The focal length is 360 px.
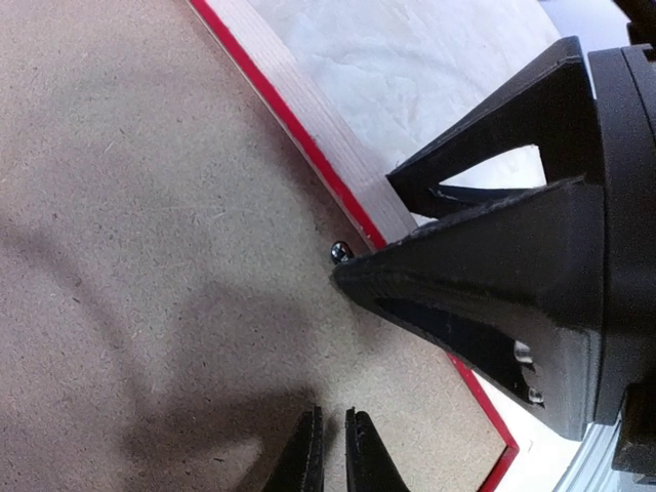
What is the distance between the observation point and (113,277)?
0.263 feet

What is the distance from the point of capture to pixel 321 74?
0.455ft

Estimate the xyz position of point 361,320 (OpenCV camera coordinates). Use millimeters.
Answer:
(10, 23, 112)

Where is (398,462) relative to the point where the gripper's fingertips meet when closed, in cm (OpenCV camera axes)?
(2.3, 2.3, 1.3)

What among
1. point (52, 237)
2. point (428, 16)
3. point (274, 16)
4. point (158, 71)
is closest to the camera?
point (52, 237)

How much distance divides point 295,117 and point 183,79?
0.038 metres

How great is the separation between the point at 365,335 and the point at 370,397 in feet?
0.066

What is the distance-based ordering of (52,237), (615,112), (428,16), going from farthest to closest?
(428,16) > (52,237) > (615,112)

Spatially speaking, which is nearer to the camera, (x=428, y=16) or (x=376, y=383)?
(x=376, y=383)

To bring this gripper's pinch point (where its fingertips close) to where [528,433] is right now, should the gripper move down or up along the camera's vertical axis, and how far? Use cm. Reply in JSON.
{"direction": "down", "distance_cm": 4.3}

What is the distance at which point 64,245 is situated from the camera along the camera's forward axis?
0.075m

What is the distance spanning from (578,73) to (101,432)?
0.464ft

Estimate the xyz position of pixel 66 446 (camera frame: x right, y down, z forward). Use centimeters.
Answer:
(-6.7, 5.1, 6.5)

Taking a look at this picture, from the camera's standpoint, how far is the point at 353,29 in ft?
0.504

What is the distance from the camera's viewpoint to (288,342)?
99mm

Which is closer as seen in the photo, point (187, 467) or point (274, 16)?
point (187, 467)

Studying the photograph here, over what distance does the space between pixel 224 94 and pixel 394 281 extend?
78mm

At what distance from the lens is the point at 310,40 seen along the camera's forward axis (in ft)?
0.460

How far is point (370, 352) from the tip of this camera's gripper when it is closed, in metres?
0.027

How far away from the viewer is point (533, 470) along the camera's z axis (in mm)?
154

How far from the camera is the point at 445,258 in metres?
0.061

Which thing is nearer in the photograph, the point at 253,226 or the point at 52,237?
the point at 52,237

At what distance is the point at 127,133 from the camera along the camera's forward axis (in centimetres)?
8.8

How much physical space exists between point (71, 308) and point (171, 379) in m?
0.032

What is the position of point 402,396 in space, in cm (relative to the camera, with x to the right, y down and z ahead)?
(2.5, 5.0, 11.4)

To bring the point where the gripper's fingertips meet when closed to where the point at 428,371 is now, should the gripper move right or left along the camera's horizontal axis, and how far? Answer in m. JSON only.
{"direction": "right", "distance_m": 0.034}

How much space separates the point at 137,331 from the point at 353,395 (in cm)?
6.6
